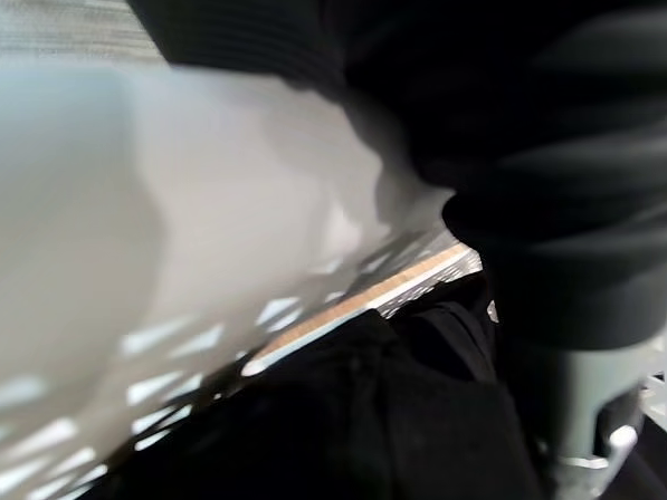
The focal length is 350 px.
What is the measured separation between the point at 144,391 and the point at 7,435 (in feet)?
0.076

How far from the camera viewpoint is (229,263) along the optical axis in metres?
0.069

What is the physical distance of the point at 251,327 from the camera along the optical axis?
8.6cm

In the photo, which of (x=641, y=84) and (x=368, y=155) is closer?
(x=641, y=84)

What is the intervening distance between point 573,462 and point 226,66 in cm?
12.0

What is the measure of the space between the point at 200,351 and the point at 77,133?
1.94 inches

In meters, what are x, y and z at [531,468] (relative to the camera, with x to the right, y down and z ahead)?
(0.044, 0.048, 0.073)

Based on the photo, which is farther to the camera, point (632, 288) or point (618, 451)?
point (618, 451)

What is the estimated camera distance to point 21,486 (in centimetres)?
7.5

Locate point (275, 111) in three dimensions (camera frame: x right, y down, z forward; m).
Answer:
(-0.010, -0.025, 0.065)

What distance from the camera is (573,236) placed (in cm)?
5.9

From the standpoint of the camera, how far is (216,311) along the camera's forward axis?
0.245 feet

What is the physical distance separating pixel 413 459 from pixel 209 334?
0.168 feet

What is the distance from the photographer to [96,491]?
8.9 cm

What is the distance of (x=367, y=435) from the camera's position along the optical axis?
0.241 ft

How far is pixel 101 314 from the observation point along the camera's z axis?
0.059 meters

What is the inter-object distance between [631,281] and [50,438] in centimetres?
11.6

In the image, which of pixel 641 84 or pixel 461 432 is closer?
pixel 641 84

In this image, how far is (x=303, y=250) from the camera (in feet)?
0.261

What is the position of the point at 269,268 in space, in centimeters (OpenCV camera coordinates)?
(-1.4, 0.4, 7.7)

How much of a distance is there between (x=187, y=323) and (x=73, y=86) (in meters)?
0.043
